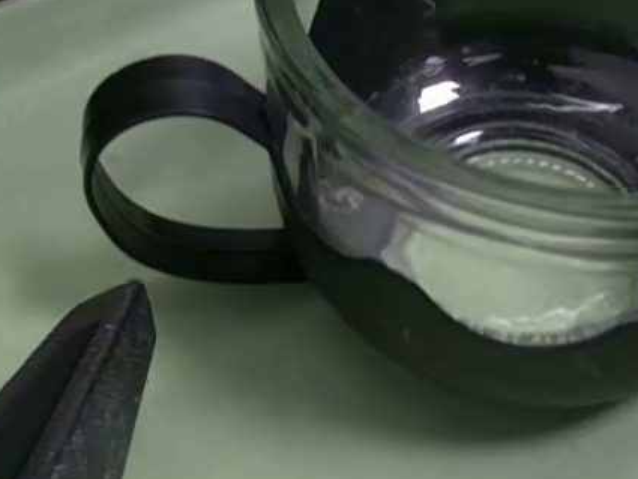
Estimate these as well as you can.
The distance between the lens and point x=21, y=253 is 156 millimeters.
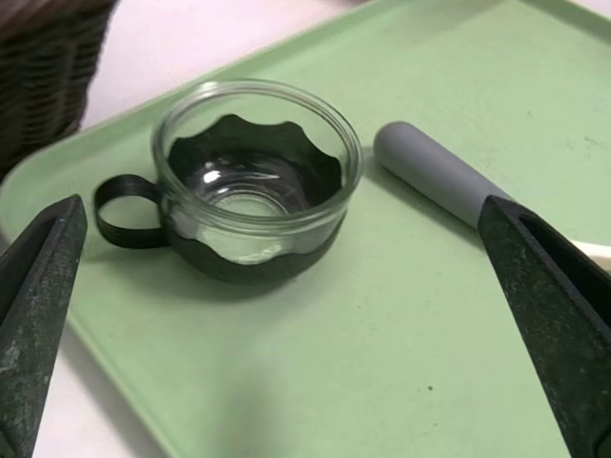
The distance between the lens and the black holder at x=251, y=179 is 230 millimeters.
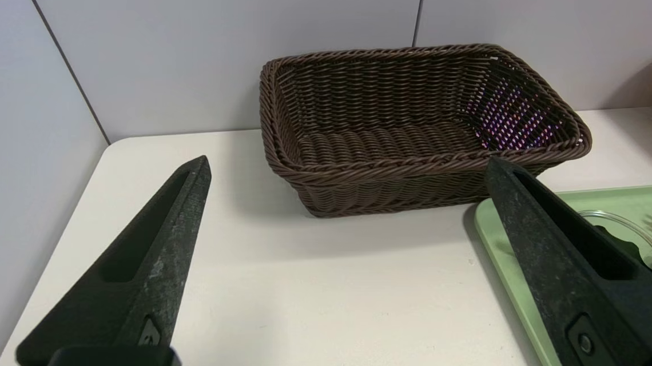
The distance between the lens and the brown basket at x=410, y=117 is 487 millimeters.
